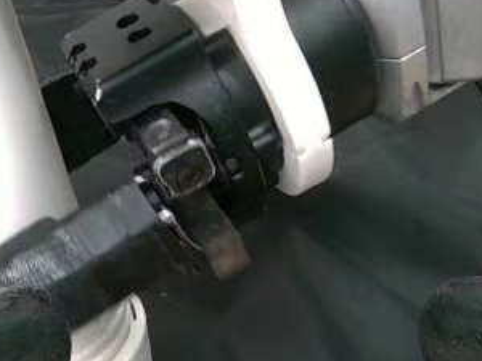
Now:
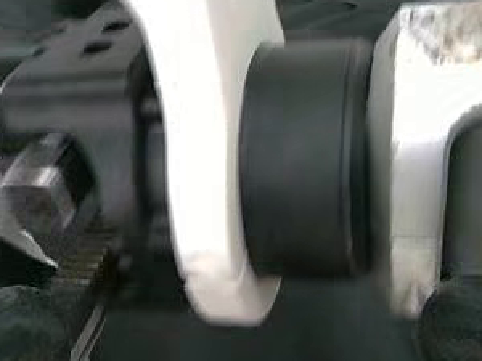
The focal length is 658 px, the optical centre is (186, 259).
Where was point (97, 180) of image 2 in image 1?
moved
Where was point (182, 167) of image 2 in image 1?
moved
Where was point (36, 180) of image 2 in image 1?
moved
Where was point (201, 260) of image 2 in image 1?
moved
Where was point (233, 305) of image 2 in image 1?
moved
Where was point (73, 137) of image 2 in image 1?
moved
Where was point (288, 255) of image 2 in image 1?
moved
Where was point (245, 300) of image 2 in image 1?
moved
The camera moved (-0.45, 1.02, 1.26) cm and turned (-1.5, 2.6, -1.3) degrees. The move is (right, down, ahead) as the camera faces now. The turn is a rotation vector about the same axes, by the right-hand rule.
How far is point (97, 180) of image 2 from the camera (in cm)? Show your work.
In image 1: it moved, so can't triangulate
Depth by eye ≈ 11.5 cm
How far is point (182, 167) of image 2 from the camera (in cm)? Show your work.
In image 1: it moved, so can't triangulate
Depth by eye ≈ 10.5 cm
